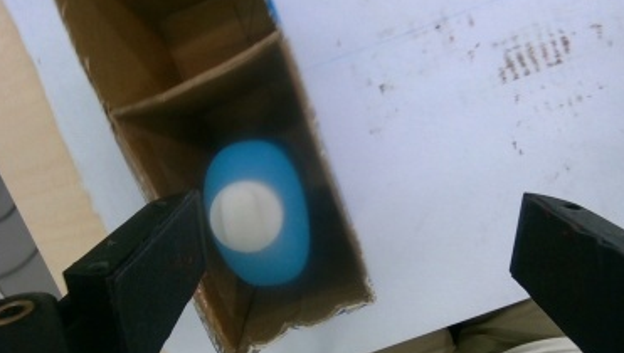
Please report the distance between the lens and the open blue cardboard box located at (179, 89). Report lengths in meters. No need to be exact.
about 0.19 meters

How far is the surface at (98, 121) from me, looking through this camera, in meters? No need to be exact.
about 0.37 meters

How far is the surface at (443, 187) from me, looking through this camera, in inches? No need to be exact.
about 15 inches

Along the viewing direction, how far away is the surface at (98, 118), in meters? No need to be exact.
about 0.37 meters

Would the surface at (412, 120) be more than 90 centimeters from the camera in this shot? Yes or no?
no

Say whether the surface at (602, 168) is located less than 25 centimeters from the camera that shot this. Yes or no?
no

